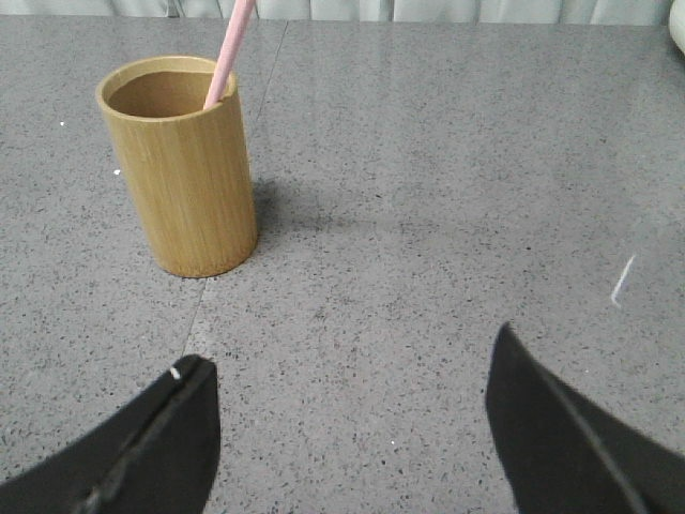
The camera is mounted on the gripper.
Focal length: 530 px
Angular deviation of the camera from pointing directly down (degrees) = 44
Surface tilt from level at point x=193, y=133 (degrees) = 90
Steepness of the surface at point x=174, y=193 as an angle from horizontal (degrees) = 89
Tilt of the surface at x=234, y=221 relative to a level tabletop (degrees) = 88
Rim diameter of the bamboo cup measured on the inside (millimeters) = 76
